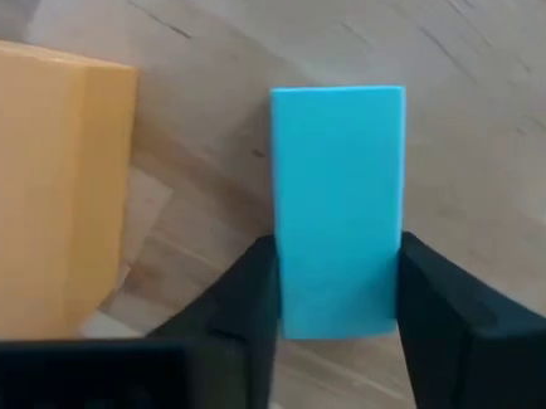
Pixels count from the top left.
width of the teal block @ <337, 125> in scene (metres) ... 0.028
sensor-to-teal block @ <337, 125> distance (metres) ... 0.087
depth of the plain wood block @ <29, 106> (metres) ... 0.074
